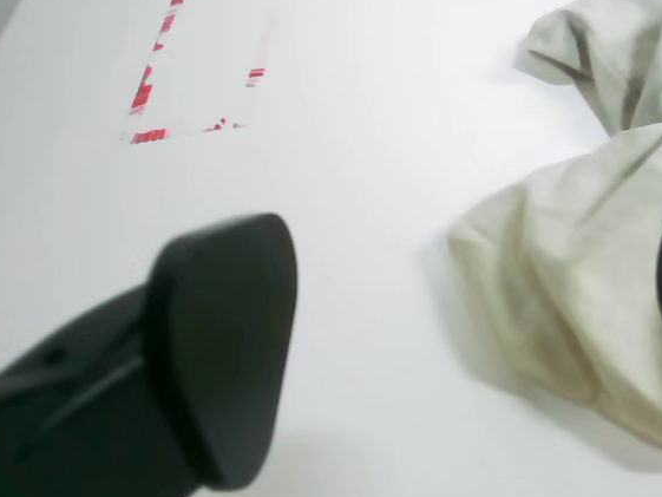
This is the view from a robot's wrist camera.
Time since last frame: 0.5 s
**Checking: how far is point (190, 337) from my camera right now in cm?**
8.5 cm

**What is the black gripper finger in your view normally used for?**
It is used for grasping and holding objects.

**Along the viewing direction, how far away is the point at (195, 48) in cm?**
39.5 cm

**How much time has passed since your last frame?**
0.5 seconds

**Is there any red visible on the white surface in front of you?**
Yes, there are broken red marks on the white surface.

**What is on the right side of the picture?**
A crumpled cream-coloured cloth.

